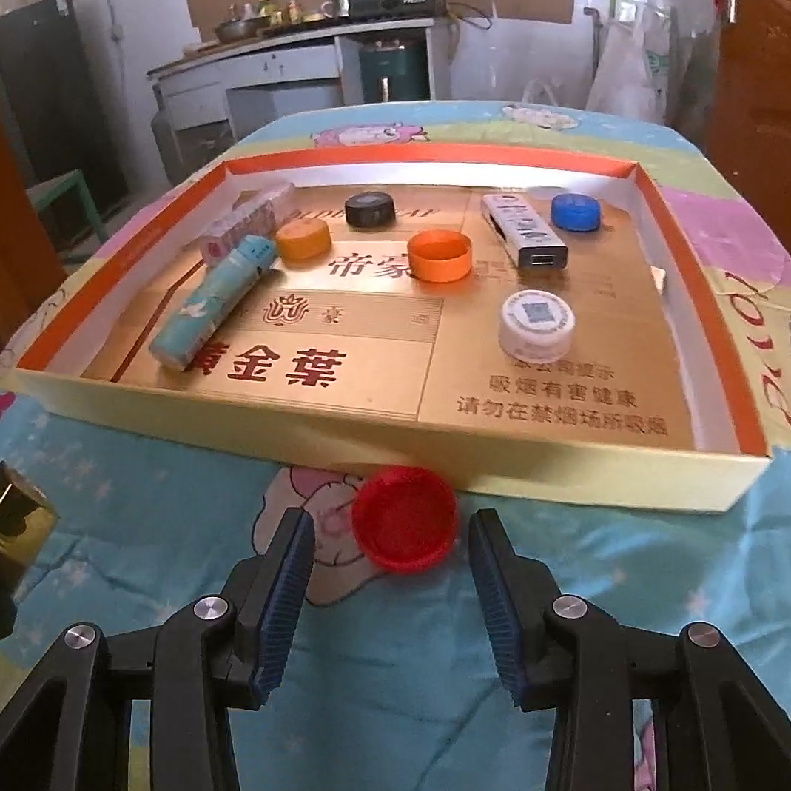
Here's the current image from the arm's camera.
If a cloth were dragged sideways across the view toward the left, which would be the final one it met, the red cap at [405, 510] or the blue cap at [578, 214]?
the red cap
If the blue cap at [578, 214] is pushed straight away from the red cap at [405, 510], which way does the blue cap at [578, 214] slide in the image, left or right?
right
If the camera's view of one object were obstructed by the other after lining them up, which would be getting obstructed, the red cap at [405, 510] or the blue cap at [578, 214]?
the blue cap
